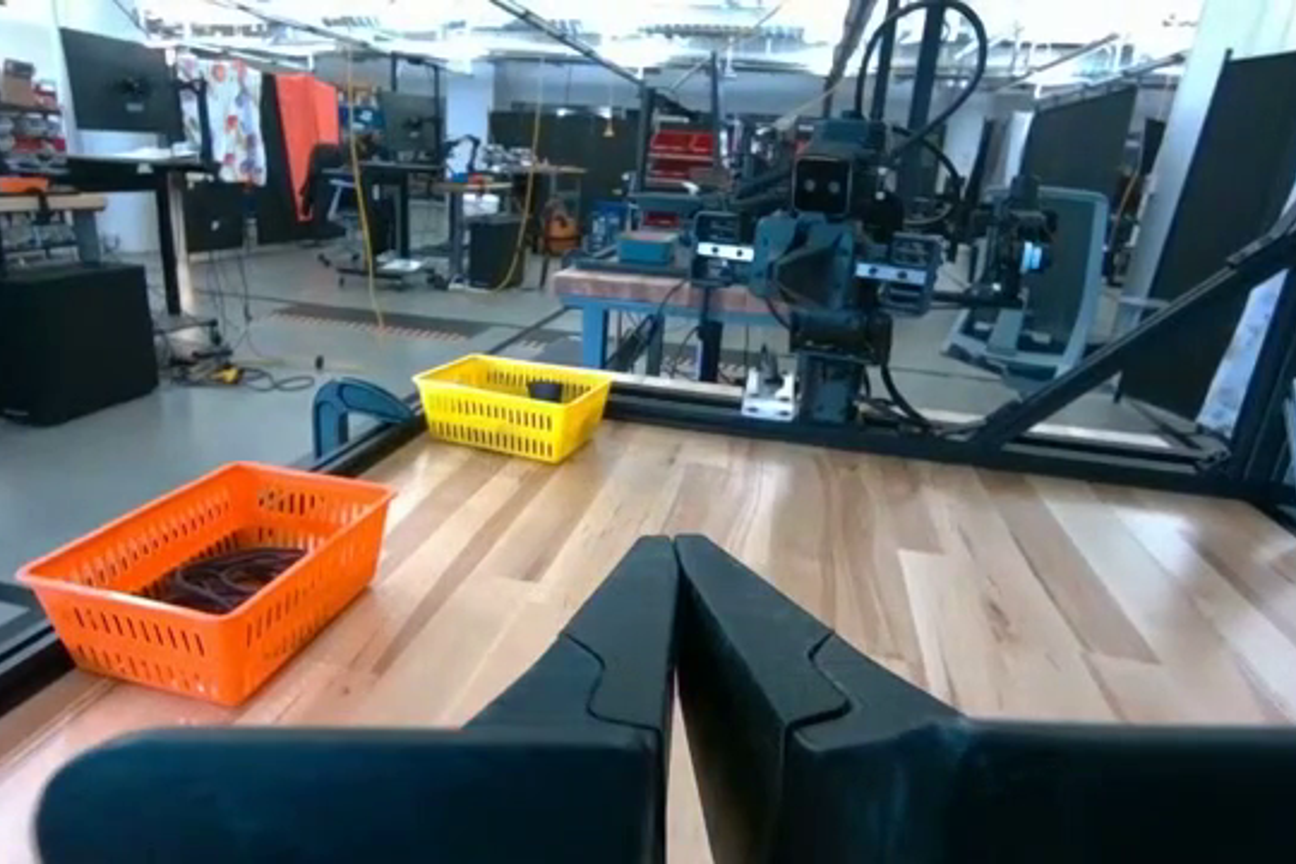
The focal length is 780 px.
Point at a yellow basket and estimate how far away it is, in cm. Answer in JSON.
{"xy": [483, 411], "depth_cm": 66.3}
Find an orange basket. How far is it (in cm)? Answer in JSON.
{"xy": [205, 656], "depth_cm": 33.1}
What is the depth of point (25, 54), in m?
3.674
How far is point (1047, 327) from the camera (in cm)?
285.6
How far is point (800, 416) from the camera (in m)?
0.758
